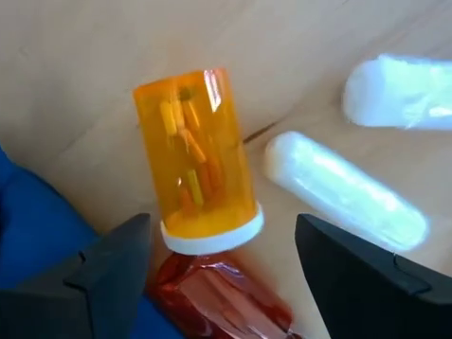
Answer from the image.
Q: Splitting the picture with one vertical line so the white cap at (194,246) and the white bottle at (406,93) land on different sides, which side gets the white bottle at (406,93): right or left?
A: right
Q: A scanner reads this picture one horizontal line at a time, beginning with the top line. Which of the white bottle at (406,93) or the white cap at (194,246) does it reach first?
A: the white bottle
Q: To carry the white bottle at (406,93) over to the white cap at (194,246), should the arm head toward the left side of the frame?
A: yes
